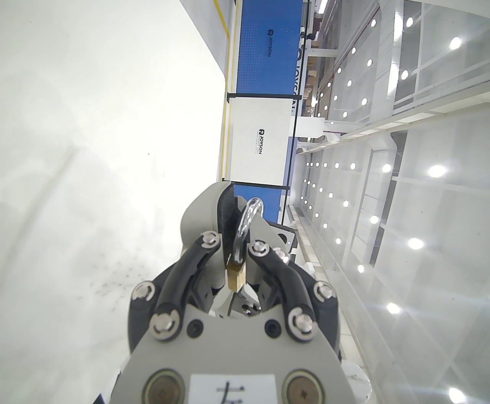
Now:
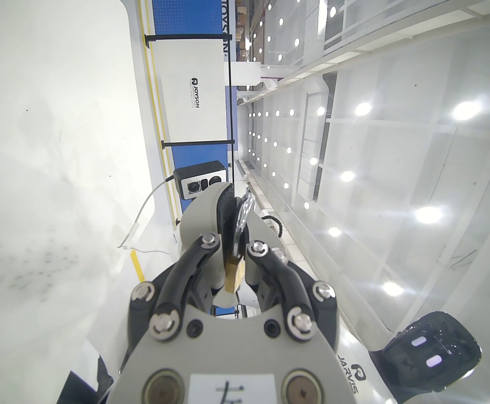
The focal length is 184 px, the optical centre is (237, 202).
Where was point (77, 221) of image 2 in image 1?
[156, 244]
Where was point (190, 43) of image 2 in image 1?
[263, 101]
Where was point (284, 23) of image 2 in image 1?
[352, 84]
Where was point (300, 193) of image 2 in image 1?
[354, 252]
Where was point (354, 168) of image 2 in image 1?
[424, 235]
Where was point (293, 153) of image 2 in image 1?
[350, 207]
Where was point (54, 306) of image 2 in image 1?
[118, 317]
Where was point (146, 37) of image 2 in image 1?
[228, 94]
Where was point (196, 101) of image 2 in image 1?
[260, 149]
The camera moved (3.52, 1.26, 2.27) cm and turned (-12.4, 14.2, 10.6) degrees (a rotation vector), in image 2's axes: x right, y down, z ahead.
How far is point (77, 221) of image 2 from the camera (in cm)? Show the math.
In image 1: (156, 244)
Lens distortion: too large to triangulate
Depth ~ 27.9 cm
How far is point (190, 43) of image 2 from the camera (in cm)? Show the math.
In image 1: (263, 101)
Lens distortion: too large to triangulate
Depth ~ 214.3 cm
